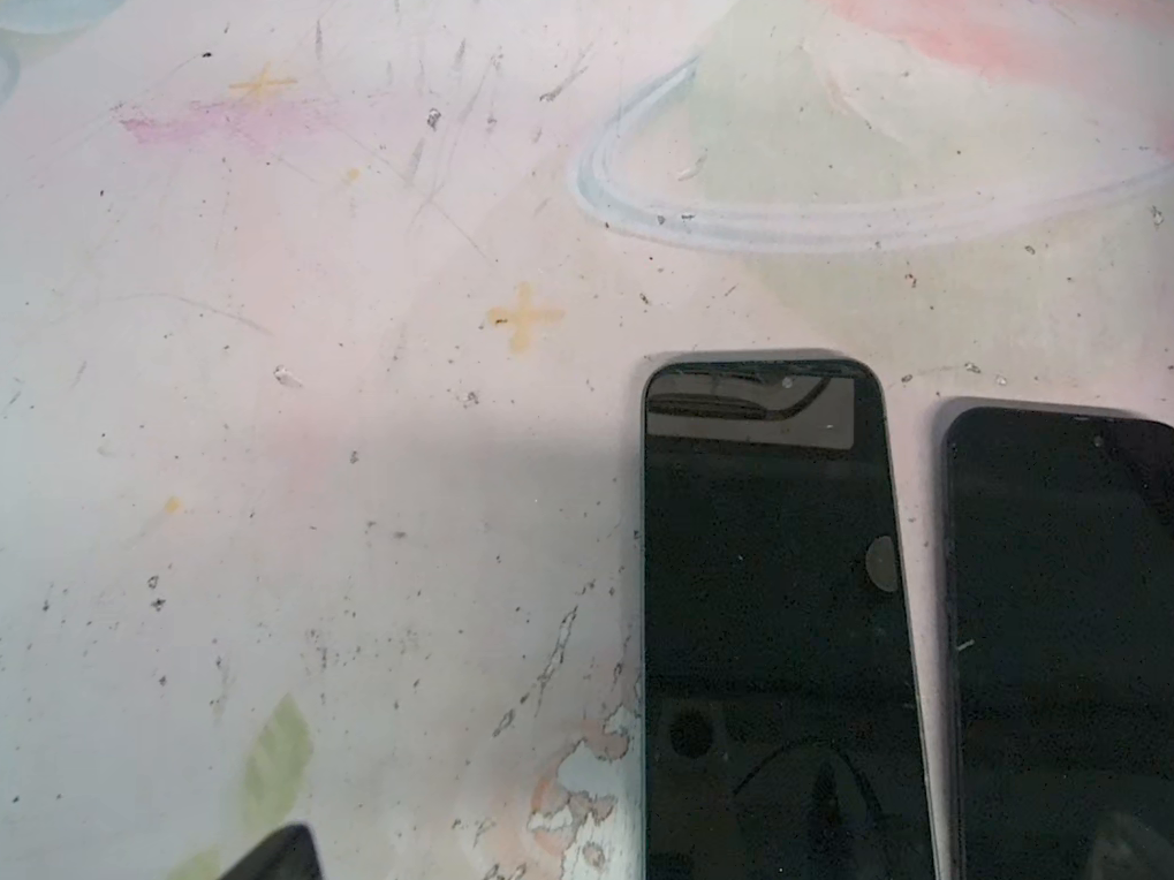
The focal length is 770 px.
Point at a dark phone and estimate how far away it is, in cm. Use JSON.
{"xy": [784, 757], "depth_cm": 19.8}
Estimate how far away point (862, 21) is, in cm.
30.3
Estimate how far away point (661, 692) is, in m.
0.204
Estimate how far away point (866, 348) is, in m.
0.250
